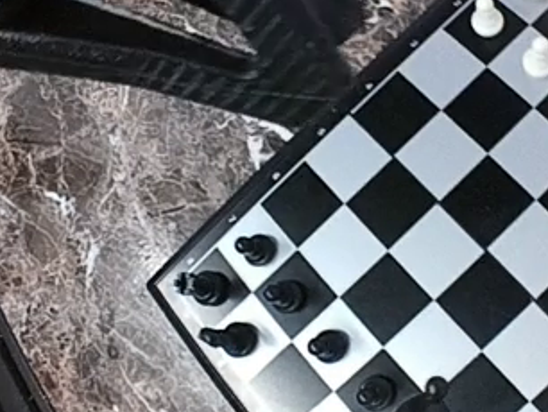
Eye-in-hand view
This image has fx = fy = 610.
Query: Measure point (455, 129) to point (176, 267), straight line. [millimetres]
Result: Roughly 160 mm.
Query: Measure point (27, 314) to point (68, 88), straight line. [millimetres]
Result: Roughly 152 mm.
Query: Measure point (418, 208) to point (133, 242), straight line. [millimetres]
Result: Roughly 170 mm.
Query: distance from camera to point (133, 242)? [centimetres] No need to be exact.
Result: Roughly 36 cm.
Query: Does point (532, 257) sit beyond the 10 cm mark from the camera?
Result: Yes.
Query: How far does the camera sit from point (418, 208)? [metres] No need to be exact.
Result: Roughly 0.28 m.
